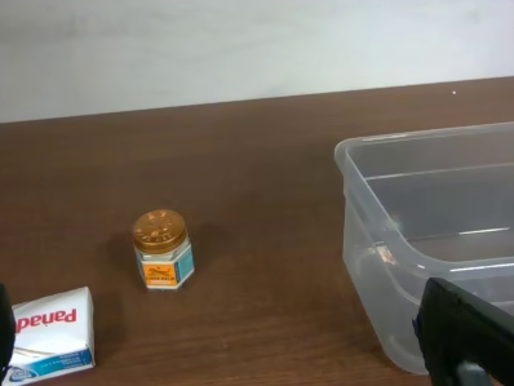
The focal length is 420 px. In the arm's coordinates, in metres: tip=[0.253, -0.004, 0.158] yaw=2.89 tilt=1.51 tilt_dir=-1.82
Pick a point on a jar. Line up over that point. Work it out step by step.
Jar: at (159, 230)
Spot straight below the gripper: below the image
Error right in the image ≈ -0.050 m
Error up in the image ≈ 0.166 m
Image right, in the arm's axes = (cos(yaw), sin(yaw)) = (cos(2.89), sin(2.89)) = (-0.969, 0.249)
Image up, in the arm's axes = (-sin(yaw), cos(yaw)) = (-0.249, -0.969)
Move = error right * image right + error up * image up = -0.050 * (-0.969, 0.249) + 0.166 * (-0.249, -0.969) = (0.007, -0.173) m
Target = tip + move = (0.253, -0.004) + (0.007, -0.173) = (0.260, -0.177) m
Length of the move = sqrt(0.007^2 + (-0.173)^2) = 0.173 m
Lined up already (within 0.02 m)? 0.173 >= 0.02, so no
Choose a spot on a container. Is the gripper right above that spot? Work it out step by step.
Container: at (486, 205)
Spot straight below the gripper: below the image
Error right in the image ≈ 0.200 m
Error up in the image ≈ 0.197 m
Image right, in the arm's axes = (cos(yaw), sin(yaw)) = (cos(2.89), sin(2.89)) = (-0.969, 0.249)
Image up, in the arm's axes = (-sin(yaw), cos(yaw)) = (-0.249, -0.969)
Move = error right * image right + error up * image up = 0.200 * (-0.969, 0.249) + 0.197 * (-0.249, -0.969) = (-0.243, -0.141) m
Target = tip + move = (0.253, -0.004) + (-0.243, -0.141) = (0.010, -0.145) m
Length of the move = sqrt((-0.243)^2 + (-0.141)^2) = 0.281 m
Lined up (within 0.02 m)? 0.281 >= 0.02, so no
